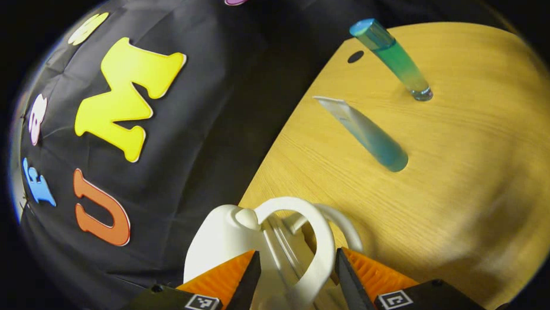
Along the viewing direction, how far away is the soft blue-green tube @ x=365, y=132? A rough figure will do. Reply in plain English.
Estimated at 6 in.
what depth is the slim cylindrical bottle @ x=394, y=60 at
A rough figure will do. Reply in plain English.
It's 6 in away.
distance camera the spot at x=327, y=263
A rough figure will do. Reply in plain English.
Around 4 in.
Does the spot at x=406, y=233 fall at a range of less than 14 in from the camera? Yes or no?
yes
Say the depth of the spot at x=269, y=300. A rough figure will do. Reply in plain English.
It's about 4 in away.
